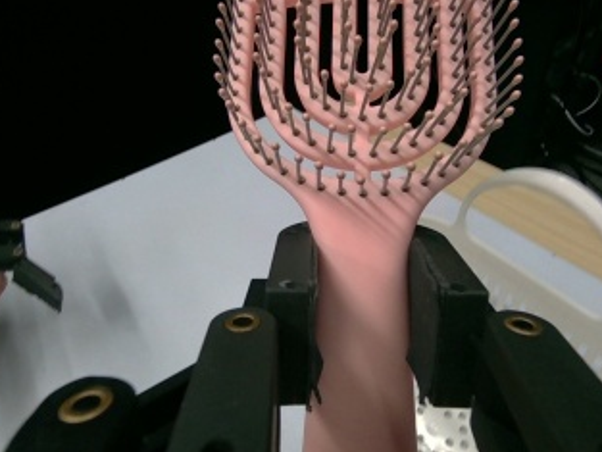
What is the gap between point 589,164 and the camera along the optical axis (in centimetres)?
131.2

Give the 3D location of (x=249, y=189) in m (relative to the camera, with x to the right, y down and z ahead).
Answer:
(-0.058, -0.041, 0.473)

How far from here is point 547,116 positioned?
118.0 centimetres

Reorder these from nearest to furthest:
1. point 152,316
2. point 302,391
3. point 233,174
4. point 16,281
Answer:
point 302,391
point 16,281
point 152,316
point 233,174

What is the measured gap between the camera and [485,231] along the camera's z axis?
36.9 cm

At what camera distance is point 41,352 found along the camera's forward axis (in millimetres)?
342

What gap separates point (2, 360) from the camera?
1.122 feet

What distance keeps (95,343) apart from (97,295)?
0.05 metres

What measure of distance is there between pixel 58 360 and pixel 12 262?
0.09 m

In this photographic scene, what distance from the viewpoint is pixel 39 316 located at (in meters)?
0.37

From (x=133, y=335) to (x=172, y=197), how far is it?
0.610 ft

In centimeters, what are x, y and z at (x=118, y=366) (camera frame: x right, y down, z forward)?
(-13.8, 10.7, 32.2)

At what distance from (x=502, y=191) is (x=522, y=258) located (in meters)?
0.10

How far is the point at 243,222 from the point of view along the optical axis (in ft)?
1.41

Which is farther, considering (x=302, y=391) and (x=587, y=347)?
(x=587, y=347)

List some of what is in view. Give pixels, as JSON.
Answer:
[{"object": "brush", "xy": [362, 81]}]

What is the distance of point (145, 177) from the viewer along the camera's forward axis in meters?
0.52

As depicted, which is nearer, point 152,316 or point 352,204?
point 352,204
